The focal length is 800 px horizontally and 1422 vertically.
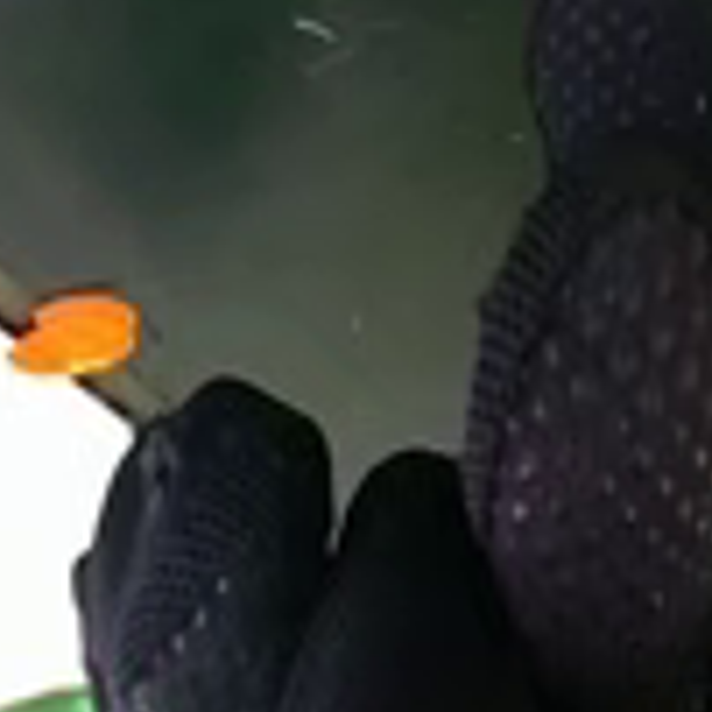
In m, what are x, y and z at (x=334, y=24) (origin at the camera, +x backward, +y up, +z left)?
(-0.086, 0.019, 0.002)

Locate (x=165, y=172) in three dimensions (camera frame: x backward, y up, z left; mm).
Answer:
(-103, 12, 22)

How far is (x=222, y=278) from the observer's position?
0.124m

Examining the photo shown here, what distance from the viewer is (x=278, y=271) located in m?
0.125

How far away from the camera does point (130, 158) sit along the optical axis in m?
0.100

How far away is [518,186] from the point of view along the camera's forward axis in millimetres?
114

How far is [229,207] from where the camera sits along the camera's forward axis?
0.110m

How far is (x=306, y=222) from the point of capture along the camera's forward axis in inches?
4.53

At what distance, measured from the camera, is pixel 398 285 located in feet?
0.440

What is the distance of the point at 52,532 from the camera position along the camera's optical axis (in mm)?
214

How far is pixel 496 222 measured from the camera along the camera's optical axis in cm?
12.1

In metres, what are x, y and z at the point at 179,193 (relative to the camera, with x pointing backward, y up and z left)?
(-0.107, 0.011, 0.021)

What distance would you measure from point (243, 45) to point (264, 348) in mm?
60
